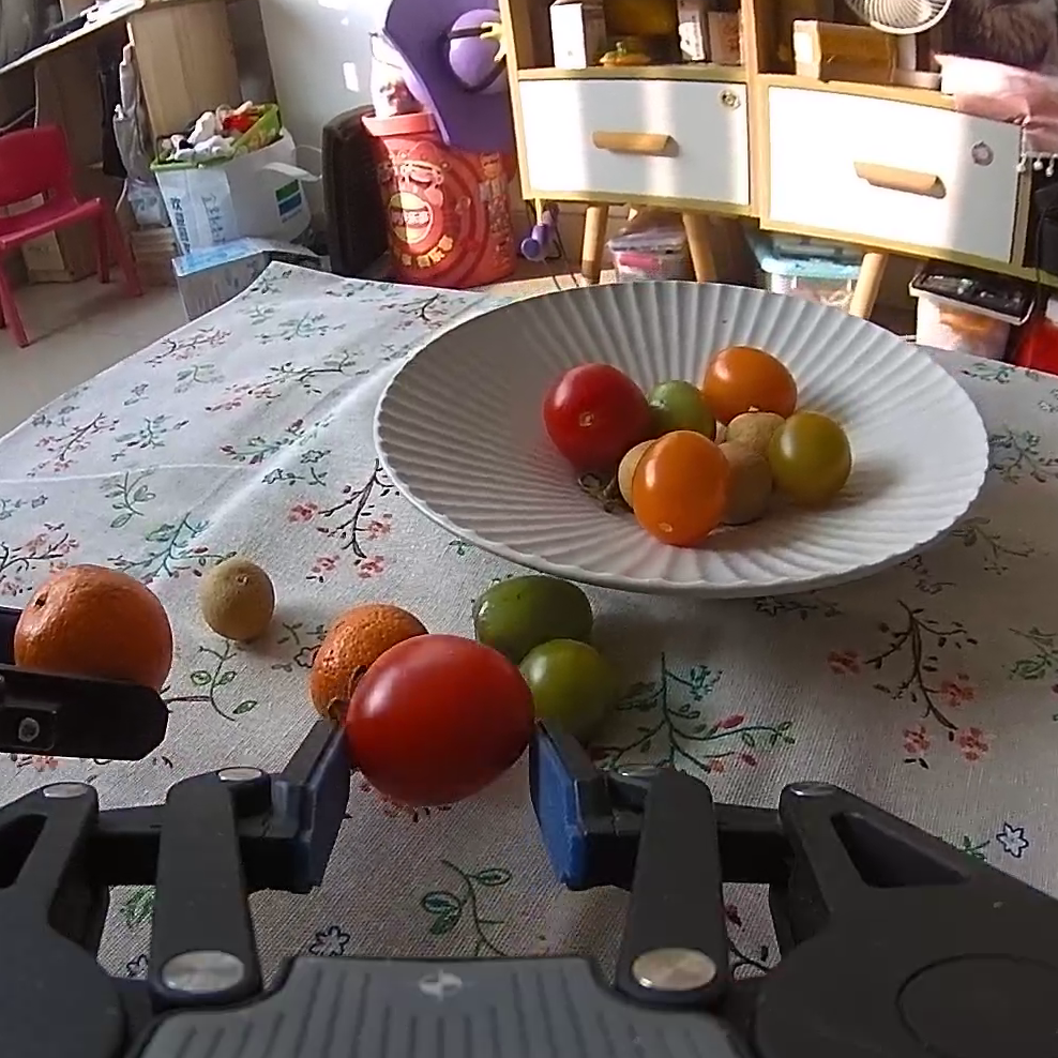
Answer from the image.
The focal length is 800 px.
nearest to cam (the brownish longan|the red tomato):
the red tomato
camera range to the white ribbed bowl:
22.2 cm
the brownish longan grasp width:
2.6 cm
width of the red tomato in scene:
3.3 cm
